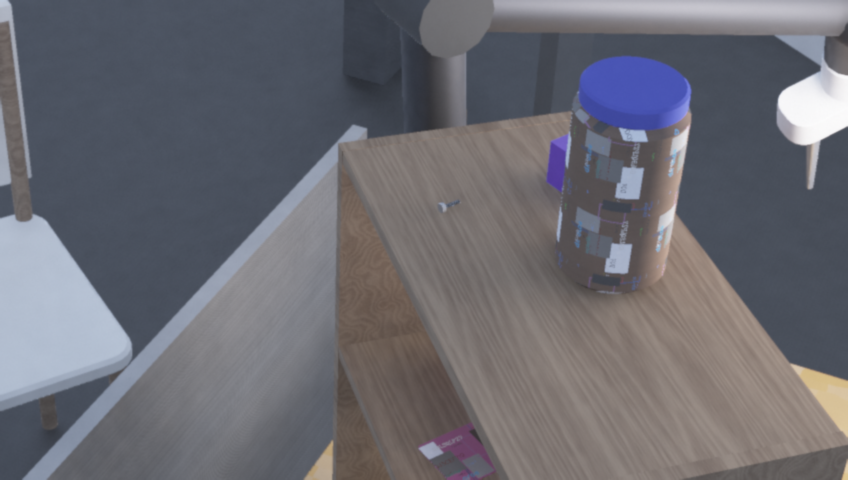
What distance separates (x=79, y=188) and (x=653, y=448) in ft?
8.808

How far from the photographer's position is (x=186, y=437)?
70.43 inches

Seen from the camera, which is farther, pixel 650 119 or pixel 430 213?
pixel 430 213

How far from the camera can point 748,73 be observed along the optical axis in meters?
4.025

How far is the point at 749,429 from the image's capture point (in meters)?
0.981

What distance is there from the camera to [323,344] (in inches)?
83.21

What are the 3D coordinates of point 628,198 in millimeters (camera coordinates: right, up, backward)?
(132, 27, -1029)

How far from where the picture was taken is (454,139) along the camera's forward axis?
1.230m

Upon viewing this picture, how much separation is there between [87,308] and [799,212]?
68.83 inches

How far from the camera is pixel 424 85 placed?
1.294 m

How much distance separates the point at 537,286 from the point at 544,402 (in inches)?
4.60

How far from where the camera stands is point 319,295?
6.723 ft

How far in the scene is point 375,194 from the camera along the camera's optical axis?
116.5 cm

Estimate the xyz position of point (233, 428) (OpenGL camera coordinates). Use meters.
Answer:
(-0.227, -0.225, -1.908)

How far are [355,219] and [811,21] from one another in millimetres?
464

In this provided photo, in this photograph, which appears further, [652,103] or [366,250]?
[366,250]
